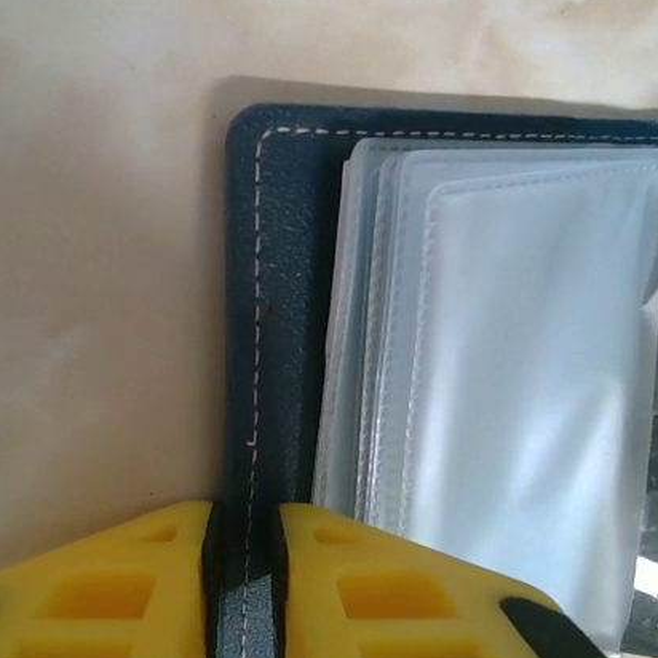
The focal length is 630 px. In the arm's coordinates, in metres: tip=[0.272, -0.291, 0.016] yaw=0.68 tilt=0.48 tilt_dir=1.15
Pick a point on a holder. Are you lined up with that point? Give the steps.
Holder: pixel (277, 313)
Where the gripper would land: (247, 531)
Error right in the picture ≈ 0.003 m
Error up in the picture ≈ 0.034 m
Picture right, in the arm's axes = (cos(yaw), sin(yaw)) = (cos(0.68), sin(0.68)) = (0.778, 0.629)
Picture up, in the arm's axes = (-sin(yaw), cos(yaw)) = (-0.629, 0.778)
Move = error right · picture right + error up · picture up = 0.003 · (0.778, 0.629) + 0.034 · (-0.629, 0.778) = (-0.019, 0.028) m
Goal = tip + move = (0.272, -0.291) + (-0.019, 0.028) = (0.253, -0.263) m
Distance to move = √((-0.019)² + 0.028²) = 0.034 m
Lined up (within 0.02 m)? 0.034 ≥ 0.02, so no
